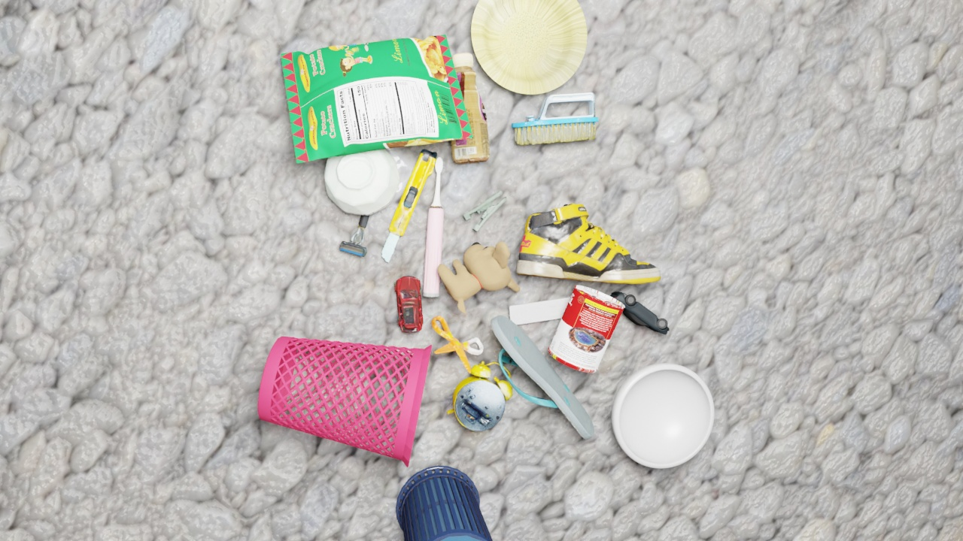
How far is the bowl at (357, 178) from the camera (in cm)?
104.3
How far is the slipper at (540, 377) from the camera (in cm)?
112.3
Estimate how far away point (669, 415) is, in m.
1.131
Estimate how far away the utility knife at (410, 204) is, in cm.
109.5
